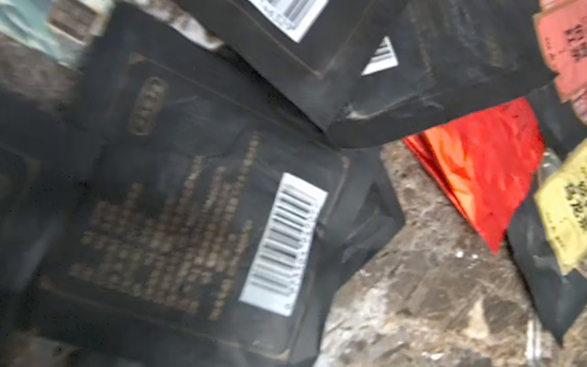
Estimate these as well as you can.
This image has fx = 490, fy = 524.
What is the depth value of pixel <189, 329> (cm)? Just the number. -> 13.0
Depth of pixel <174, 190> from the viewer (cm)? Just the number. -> 12.6
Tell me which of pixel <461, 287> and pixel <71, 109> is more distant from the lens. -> pixel <461, 287>
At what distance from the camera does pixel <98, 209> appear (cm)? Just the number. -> 11.9
